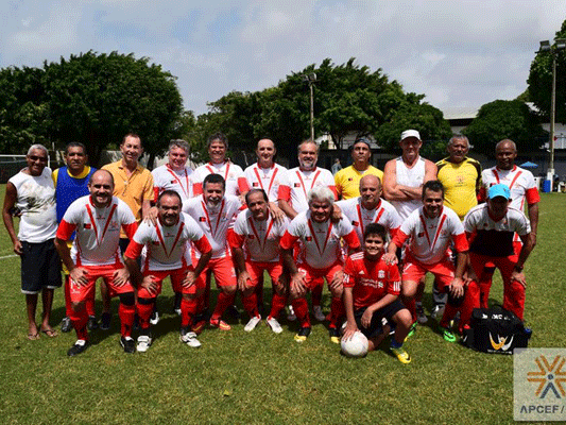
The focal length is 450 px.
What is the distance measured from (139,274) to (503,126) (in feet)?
136

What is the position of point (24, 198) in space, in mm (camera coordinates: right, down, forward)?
(-2949, -164, 5020)

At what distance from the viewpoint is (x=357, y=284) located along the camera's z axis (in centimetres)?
499

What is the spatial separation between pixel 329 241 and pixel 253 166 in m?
1.70

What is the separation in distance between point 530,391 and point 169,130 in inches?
1783

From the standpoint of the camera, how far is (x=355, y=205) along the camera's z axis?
18.1ft

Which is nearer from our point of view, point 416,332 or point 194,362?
point 194,362

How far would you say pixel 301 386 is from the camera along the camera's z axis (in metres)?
4.07

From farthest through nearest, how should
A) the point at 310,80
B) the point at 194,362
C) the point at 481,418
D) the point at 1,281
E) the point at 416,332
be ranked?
1. the point at 310,80
2. the point at 1,281
3. the point at 416,332
4. the point at 194,362
5. the point at 481,418

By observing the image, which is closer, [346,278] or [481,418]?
[481,418]

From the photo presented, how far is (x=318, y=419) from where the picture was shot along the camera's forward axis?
11.7 ft

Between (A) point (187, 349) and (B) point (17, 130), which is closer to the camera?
(A) point (187, 349)

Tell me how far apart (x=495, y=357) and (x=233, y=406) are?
275cm

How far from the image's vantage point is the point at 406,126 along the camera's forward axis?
132 ft

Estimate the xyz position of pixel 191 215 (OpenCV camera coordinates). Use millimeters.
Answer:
(-1154, 33, 5596)

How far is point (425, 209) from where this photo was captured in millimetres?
5148

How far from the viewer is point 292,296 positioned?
5.37 m

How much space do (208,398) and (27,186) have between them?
3.22 meters

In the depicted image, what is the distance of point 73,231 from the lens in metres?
4.81

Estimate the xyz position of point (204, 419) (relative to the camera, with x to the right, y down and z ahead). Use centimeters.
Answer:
(-63, 165, 355)

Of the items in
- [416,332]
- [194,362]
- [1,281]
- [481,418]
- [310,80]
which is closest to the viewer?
[481,418]

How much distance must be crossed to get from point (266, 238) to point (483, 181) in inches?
117

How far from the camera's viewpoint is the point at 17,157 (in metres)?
40.4
